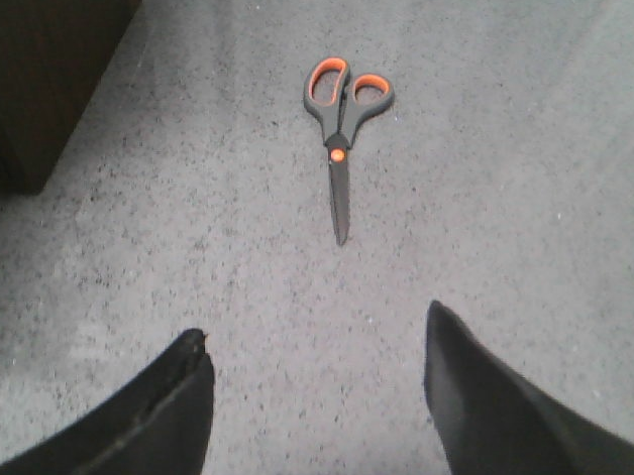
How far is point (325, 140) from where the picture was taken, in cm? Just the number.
39.7

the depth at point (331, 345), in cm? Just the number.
30.2

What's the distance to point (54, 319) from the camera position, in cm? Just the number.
28.9

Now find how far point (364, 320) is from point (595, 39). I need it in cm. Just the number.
45.6

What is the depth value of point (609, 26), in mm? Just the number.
576

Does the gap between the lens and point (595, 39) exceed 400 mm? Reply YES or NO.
YES

